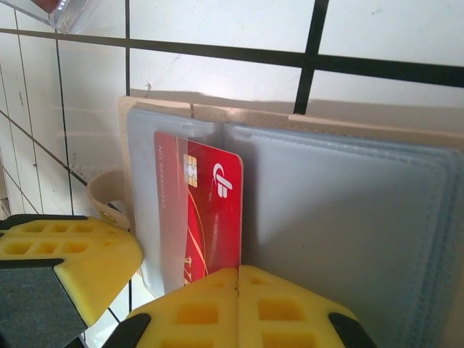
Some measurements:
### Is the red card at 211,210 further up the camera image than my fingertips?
yes

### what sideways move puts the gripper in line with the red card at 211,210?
1cm to the left

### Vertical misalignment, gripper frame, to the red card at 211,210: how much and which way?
2cm up

